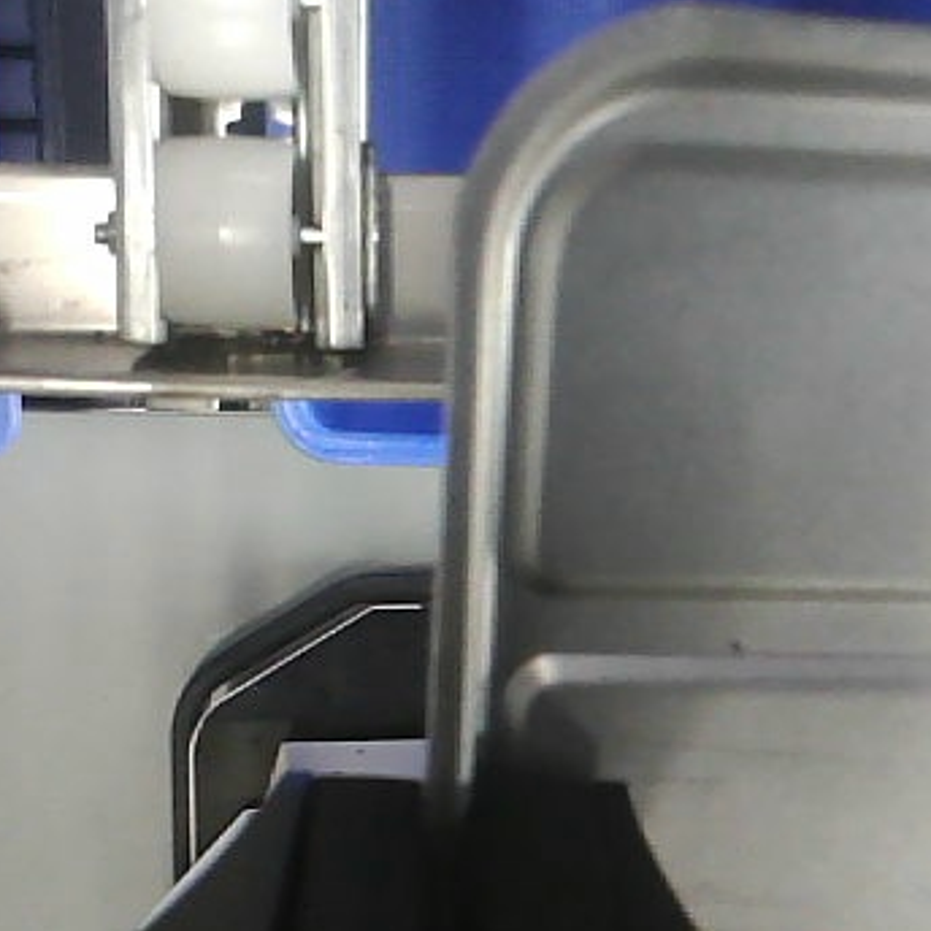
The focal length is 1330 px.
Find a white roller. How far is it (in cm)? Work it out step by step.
Location: (223, 190)
Opposite edges: (227, 139), (227, 326)
Size in pixels = 326 - 139 = 187 px
Real size ≈ 3.2 cm
Depth = focal length × real size / size in pixels = 1330 × 3.2 / 187 = 22.8 cm
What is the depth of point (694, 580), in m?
0.127
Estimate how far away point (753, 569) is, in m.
0.128
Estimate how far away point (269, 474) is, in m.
0.946
